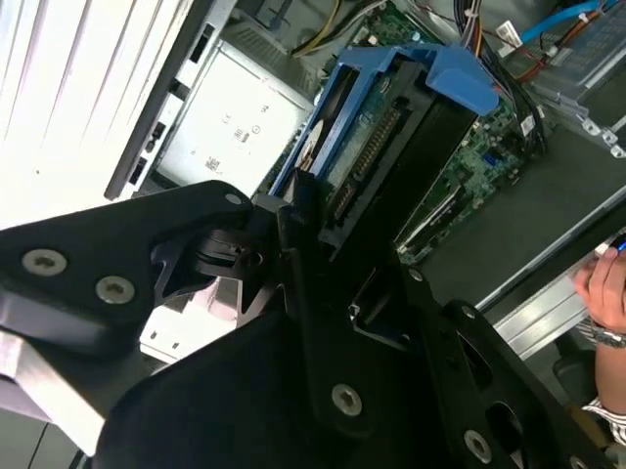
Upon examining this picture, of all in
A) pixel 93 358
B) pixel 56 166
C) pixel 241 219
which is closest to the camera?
pixel 93 358

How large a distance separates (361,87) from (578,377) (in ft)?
2.691

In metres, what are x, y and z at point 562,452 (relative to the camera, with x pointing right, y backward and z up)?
(0.051, -0.077, -0.044)

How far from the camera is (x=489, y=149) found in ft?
1.446

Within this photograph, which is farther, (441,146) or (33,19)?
(33,19)

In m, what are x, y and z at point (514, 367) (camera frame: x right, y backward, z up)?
(0.053, -0.100, -0.035)

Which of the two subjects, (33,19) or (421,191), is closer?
(421,191)

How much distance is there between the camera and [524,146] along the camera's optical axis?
1.402 feet

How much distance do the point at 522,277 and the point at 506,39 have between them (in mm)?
214

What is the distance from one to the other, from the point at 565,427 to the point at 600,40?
1.077 feet

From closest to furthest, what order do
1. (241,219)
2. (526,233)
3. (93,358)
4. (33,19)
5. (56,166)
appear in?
(93,358)
(241,219)
(526,233)
(33,19)
(56,166)

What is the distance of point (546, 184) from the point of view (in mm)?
396

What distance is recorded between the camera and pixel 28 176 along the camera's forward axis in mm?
502

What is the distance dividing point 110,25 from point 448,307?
45.4cm

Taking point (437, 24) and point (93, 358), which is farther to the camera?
point (437, 24)

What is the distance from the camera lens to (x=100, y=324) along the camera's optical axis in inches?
2.46

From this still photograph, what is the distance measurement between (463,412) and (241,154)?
10.51 inches

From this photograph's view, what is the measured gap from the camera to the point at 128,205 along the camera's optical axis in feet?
0.289

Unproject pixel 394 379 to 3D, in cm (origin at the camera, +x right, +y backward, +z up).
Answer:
(1.7, -8.1, -3.1)

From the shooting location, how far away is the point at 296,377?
2.72 inches

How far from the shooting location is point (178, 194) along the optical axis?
100 millimetres

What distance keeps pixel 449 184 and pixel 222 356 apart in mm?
388

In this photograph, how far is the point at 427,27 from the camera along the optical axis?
1.254 feet
